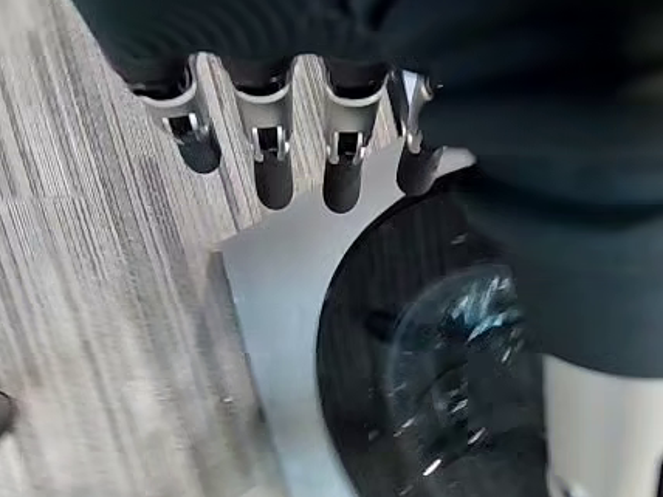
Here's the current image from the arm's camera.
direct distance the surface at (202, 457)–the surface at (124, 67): 64 centimetres
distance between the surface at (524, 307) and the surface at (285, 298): 52 centimetres
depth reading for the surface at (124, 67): 9 centimetres
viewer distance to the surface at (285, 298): 59 centimetres
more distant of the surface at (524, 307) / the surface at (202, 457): the surface at (202, 457)
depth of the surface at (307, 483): 61 centimetres
